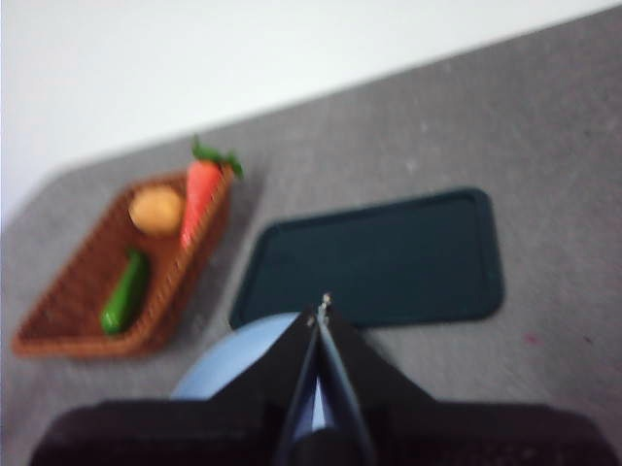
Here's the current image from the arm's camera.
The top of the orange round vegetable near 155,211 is 71 mm above the table.
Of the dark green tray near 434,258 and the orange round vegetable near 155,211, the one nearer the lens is the dark green tray.
